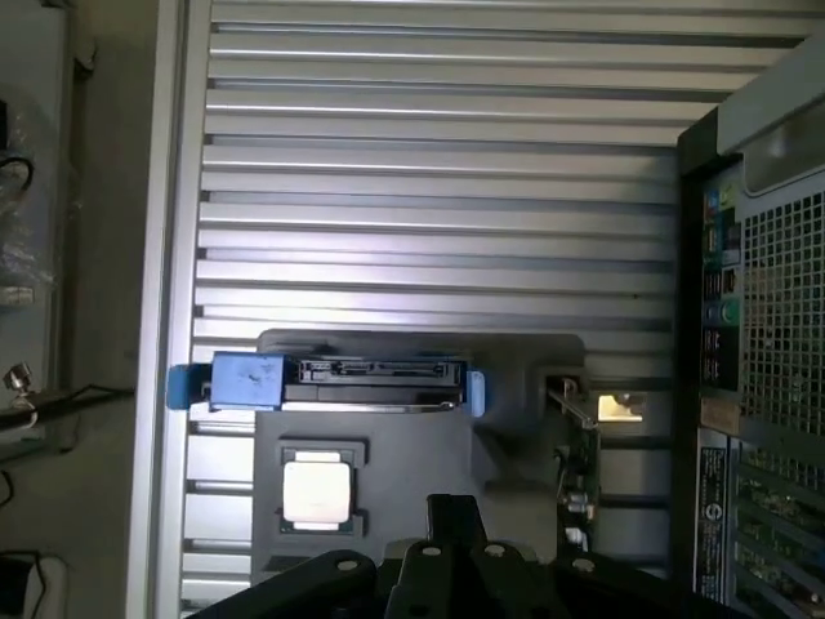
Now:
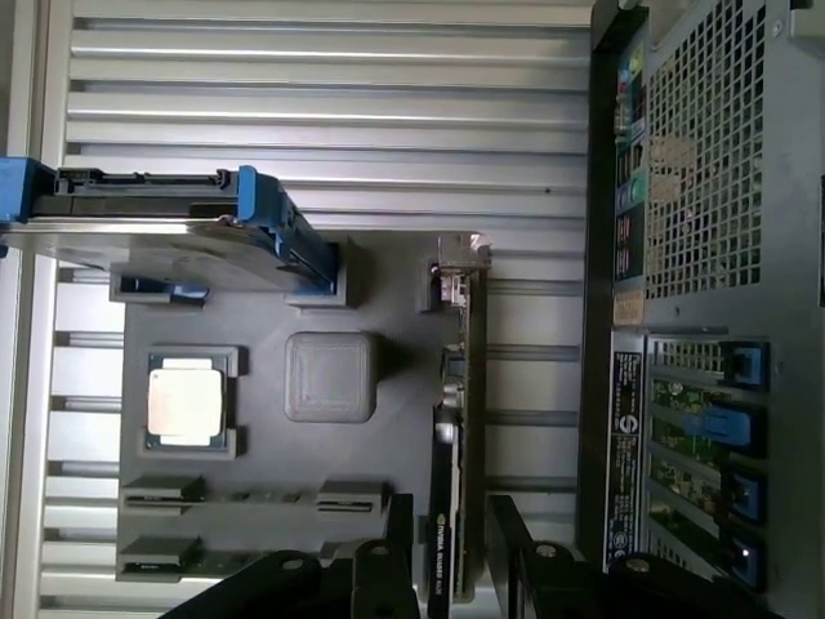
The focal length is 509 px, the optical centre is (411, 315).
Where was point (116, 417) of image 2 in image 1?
[247, 500]
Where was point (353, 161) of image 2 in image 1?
[460, 268]
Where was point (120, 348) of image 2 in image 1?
[249, 437]
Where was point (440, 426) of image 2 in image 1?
[567, 530]
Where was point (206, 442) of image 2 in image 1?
[335, 528]
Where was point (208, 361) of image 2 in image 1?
[336, 455]
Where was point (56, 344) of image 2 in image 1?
[189, 433]
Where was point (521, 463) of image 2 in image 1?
[612, 541]
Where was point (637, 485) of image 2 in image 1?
[722, 567]
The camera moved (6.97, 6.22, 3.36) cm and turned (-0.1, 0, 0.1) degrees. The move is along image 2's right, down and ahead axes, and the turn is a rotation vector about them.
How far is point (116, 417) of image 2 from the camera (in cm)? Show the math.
Match in image 1: (247, 500)
Lens distortion: small
Without the rotation = (247, 500) rotated by (0.1, 0, -0.1) degrees = (247, 499)
Shift in x = 247 - 116 = 131 px
Pixels from centre = 247 - 411 = -164 px
Depth = (focal length * move right - pixels from centre * move ahead) / shift = (509 * 6.97 - (-164) * 3.36) / 131 = (3547.73 - (-551.04)) / 131 = 4098.77 / 131 = 31.3 cm
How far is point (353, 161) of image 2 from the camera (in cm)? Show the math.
Match in image 1: (460, 268)
Lens distortion: small
Without the rotation = (460, 268) rotated by (0.1, 0, -0.1) degrees = (460, 267)
Shift in x = 460 - 353 = 107 px
Pixels from centre = 460 - 411 = 49 px
Depth = (focal length * move right - pixels from centre * move ahead) / shift = (509 * 6.97 - 49 * 3.36) / 107 = (3547.73 - 164.64) / 107 = 3383.09 / 107 = 31.6 cm
